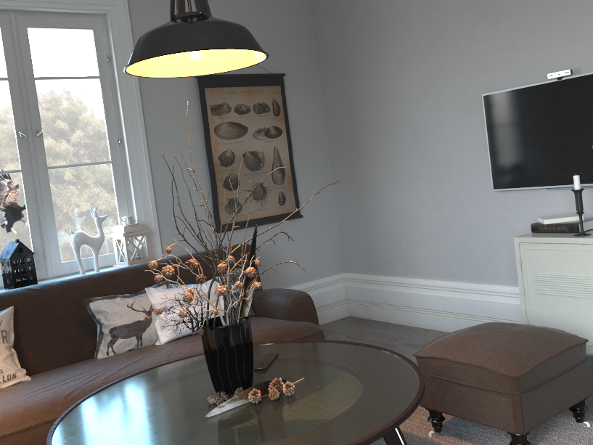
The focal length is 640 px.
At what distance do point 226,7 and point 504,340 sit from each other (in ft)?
10.6

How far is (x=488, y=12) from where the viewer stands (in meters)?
3.89

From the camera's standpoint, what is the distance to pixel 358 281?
17.1 feet

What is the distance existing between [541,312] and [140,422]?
213 centimetres

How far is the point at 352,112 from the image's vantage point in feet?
16.4

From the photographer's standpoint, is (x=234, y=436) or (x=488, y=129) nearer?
(x=234, y=436)

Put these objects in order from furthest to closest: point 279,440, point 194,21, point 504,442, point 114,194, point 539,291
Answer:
1. point 114,194
2. point 539,291
3. point 504,442
4. point 194,21
5. point 279,440

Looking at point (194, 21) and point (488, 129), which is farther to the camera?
point (488, 129)

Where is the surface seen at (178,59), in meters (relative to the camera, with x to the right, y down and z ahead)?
(-0.45, -0.61, 2.42)

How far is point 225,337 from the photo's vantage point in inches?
87.5

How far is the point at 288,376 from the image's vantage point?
2.46m

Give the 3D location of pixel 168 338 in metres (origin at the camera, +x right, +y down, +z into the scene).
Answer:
(-0.67, 0.61, 3.41)

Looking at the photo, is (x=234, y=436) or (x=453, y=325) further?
(x=453, y=325)

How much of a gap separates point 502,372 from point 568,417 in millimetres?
642

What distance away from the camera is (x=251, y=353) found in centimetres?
229

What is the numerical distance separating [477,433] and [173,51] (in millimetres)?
2046

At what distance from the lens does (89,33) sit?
13.7ft

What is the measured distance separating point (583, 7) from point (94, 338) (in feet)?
10.4

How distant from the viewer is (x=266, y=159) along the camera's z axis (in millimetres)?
4873

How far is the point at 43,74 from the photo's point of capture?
13.1 feet

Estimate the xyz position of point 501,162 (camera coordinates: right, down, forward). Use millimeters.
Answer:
(1260, -367, 3939)

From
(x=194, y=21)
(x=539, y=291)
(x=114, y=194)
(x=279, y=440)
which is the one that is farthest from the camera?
(x=114, y=194)

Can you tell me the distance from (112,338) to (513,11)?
291cm
